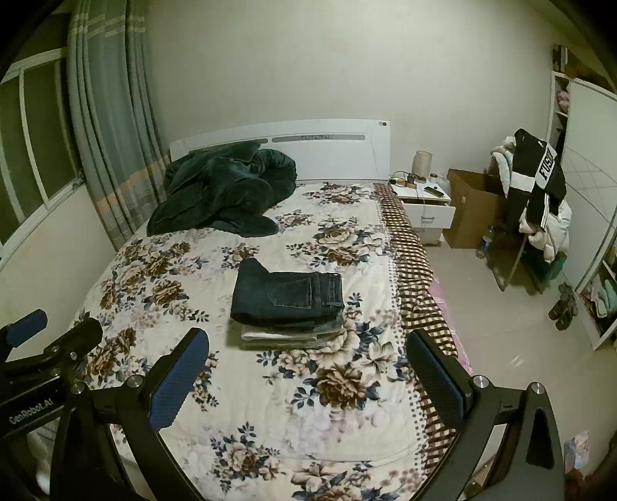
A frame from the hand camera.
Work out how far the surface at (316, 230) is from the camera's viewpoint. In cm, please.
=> 113.7
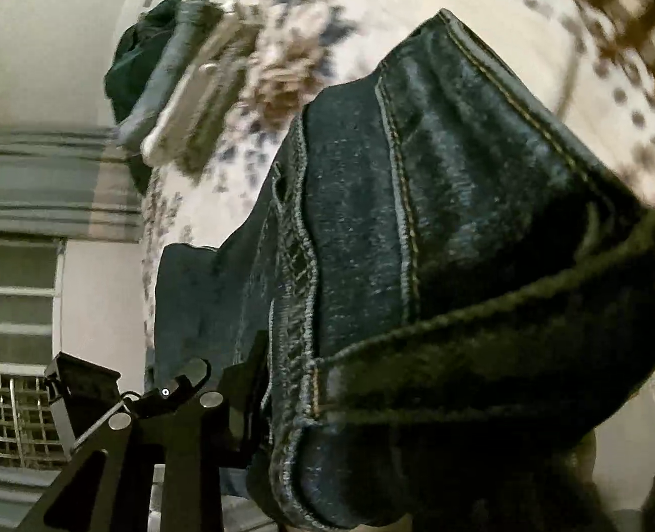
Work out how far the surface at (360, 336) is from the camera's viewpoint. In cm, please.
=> 7.2
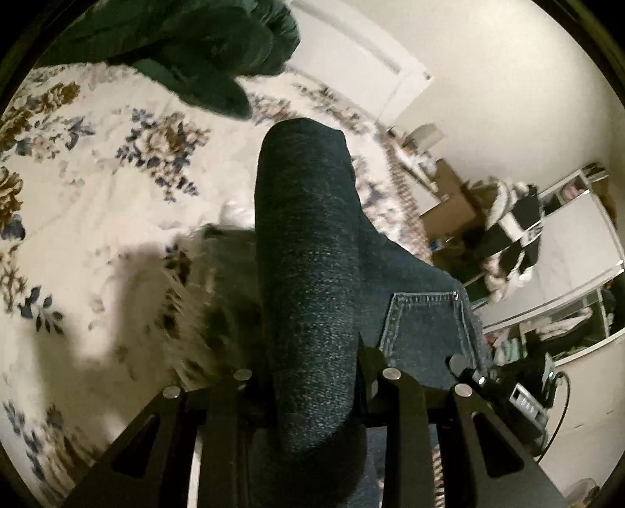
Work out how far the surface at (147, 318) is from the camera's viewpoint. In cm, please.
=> 21.1
